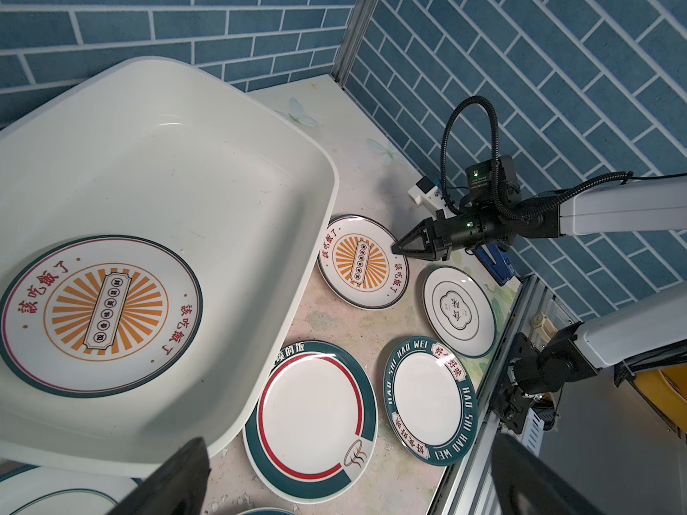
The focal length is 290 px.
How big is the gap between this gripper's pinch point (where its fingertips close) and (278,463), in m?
0.300

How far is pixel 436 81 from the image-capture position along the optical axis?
2.317 ft

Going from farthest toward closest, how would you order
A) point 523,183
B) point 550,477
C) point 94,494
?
point 523,183 > point 94,494 > point 550,477

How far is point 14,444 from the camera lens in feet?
0.662

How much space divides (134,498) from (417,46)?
842mm

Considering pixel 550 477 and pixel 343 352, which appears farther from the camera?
pixel 343 352

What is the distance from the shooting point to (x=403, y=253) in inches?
21.64

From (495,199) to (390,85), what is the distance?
0.476m

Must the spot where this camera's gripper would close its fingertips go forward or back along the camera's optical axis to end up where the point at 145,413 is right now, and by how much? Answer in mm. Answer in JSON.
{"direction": "forward", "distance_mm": 211}

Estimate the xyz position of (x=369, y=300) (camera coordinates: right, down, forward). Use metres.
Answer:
(0.045, 0.072, 0.499)

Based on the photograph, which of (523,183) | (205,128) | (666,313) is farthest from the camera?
(523,183)

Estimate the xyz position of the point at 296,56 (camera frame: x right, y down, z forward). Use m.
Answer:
(-0.105, -0.417, 0.685)

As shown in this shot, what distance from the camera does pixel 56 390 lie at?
0.882 ft

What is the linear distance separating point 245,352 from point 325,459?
16.3 centimetres

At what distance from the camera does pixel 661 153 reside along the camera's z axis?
20.65 inches

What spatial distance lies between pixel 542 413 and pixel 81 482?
0.689 metres

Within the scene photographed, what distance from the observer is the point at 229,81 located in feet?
1.953

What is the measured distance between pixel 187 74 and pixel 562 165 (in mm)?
717

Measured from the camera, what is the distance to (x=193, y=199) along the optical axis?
44.4cm

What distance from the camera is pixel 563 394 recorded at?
58.5 centimetres

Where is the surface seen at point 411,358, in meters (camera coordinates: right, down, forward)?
(0.114, 0.161, 0.471)

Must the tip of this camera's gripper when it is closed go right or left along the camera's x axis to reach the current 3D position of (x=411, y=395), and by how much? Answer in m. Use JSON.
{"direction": "right", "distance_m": 0.107}

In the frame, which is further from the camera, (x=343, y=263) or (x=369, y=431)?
(x=343, y=263)

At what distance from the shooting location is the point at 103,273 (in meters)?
0.337

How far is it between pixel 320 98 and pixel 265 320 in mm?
548

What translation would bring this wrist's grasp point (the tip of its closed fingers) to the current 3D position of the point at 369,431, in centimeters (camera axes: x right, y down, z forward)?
(3.5, 16.6, 29.1)

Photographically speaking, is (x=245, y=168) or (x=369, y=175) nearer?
(x=245, y=168)
